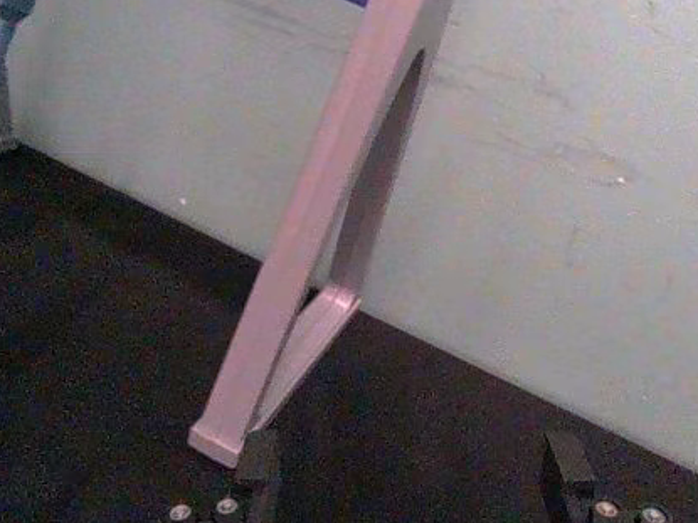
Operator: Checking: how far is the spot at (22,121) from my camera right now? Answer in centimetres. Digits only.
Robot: 49.6
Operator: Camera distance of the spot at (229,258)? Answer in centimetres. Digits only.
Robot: 45.6
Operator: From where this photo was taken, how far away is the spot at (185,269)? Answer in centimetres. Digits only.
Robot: 42.7
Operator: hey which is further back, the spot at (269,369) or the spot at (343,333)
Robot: spot at (343,333)
